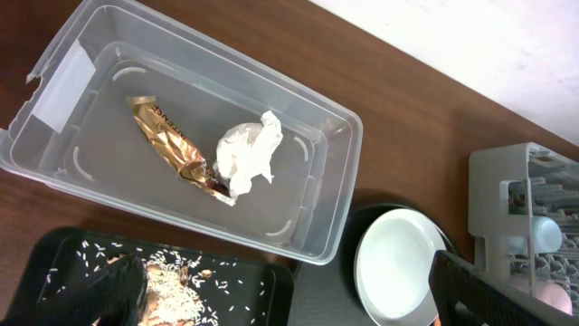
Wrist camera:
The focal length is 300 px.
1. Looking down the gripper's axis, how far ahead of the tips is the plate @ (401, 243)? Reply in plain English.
About 306 millimetres.
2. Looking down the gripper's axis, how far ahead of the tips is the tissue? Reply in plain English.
About 267 millimetres.
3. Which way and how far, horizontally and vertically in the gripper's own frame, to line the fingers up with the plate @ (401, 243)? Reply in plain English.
Go 183 millimetres right and 258 millimetres down.
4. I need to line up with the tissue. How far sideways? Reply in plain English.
It comes to 49 millimetres left.
